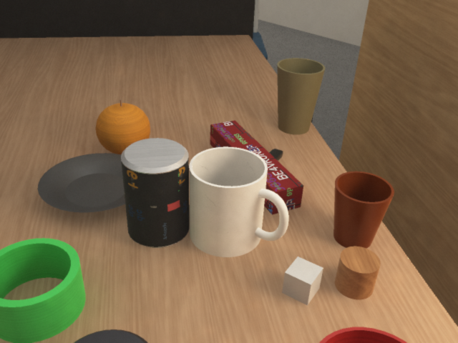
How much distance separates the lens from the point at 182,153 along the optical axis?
523mm

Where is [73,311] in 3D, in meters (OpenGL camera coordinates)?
(-0.149, -0.134, -0.453)

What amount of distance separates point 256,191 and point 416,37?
0.800 meters

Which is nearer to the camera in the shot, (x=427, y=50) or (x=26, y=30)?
(x=427, y=50)

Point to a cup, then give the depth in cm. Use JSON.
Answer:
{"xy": [357, 214], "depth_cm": 52.8}

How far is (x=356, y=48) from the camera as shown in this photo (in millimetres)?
3775

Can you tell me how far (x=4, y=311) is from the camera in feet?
1.359

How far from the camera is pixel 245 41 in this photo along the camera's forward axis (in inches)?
49.39

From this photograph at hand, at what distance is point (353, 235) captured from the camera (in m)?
0.549

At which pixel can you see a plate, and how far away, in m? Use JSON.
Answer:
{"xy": [84, 184], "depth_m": 0.653}

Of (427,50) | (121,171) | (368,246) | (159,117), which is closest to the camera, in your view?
(368,246)

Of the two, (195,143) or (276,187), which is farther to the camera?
(195,143)

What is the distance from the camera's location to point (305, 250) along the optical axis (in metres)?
0.559

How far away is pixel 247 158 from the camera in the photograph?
56.4cm

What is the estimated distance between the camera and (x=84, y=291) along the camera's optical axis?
0.486 meters

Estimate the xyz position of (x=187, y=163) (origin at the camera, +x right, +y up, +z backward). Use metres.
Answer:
(-0.046, 0.009, -0.520)

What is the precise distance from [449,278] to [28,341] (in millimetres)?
908

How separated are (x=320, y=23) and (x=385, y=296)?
12.511ft

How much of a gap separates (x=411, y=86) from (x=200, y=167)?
77.9cm
